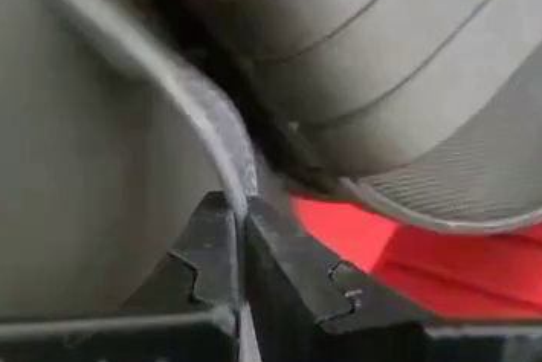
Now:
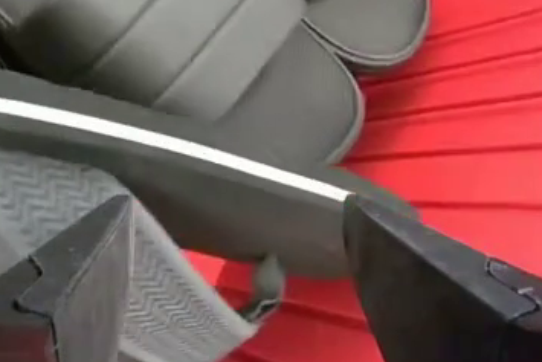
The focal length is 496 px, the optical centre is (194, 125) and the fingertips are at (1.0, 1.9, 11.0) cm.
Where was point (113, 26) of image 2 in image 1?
[339, 9]
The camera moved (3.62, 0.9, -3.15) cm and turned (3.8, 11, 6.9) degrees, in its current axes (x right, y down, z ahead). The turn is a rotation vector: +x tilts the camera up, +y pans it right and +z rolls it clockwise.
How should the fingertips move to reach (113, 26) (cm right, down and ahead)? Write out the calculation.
Same point in image 1: (339, 9)
Lens distortion: small
With the camera's turn undone = (339, 9) rotated by (-3.8, -11, -6.9) degrees = (227, 36)
Shift in x = 227 - 113 = 114 px
Pixels from centre = 227 - 194 = 33 px
Depth = (focal length * move right - pixels from centre * move ahead) / shift = (496 * 3.62 - 33 * (-3.15)) / 114 = (1795.52 - (-103.95)) / 114 = 1899.47 / 114 = 16.7 cm
Right of the camera = (x - centre x) * depth / focal length = (113 - 194) * 16.7 / 496 = -2.7 cm
Down from the camera = (y - centre y) * depth / focal length = (26 - 125) * 16.7 / 496 = -3.3 cm
Offset = (right, down, depth) - fingertips = (-2.7, -3.3, 16.7) - (1.0, 1.9, 11.0) = (-3.7, -5.2, 5.7) cm
Between the fingers? no
